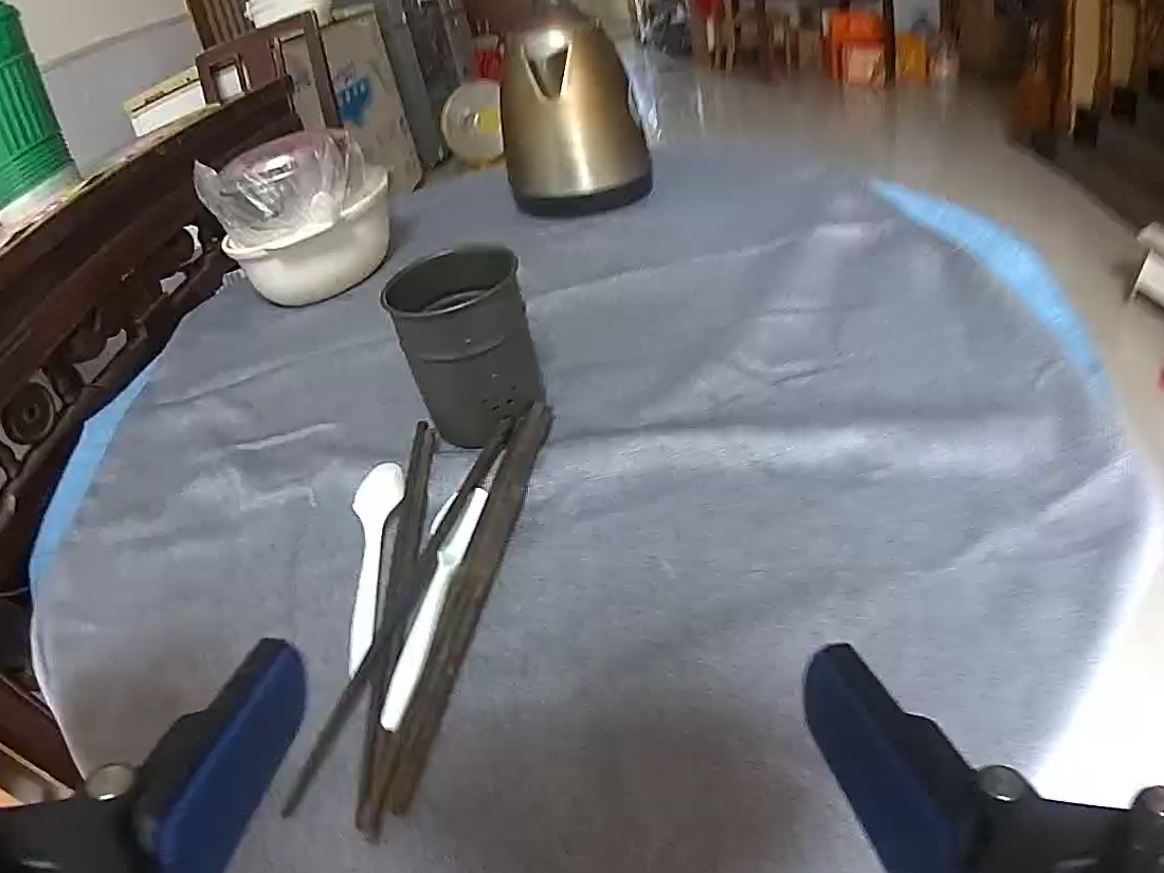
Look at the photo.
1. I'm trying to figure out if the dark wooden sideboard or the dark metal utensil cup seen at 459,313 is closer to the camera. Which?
The dark metal utensil cup is closer.
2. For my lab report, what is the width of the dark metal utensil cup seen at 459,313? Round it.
Maybe 7 centimetres.
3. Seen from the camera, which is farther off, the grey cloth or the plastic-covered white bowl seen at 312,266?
I think the plastic-covered white bowl.
